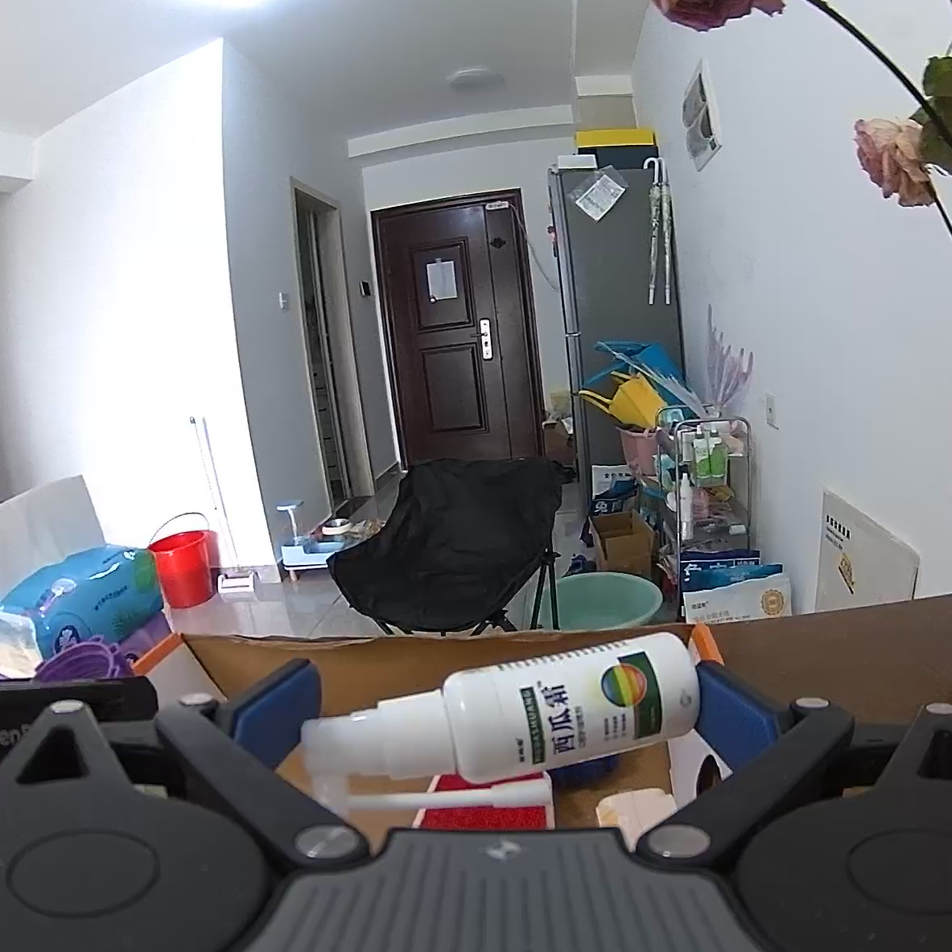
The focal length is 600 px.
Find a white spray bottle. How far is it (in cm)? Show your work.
Position in the image: (569, 717)
Endpoints: (487, 667), (517, 778)
Size in pixels = √((517 − 487)² + (778 − 667)²) = 115 px
Real size ≈ 2.5 cm
Depth = focal length × real size / size in pixels = 600 × 2.5 / 115 = 13.0 cm
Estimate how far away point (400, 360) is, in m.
4.477
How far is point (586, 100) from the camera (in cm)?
285.4
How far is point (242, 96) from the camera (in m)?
2.194
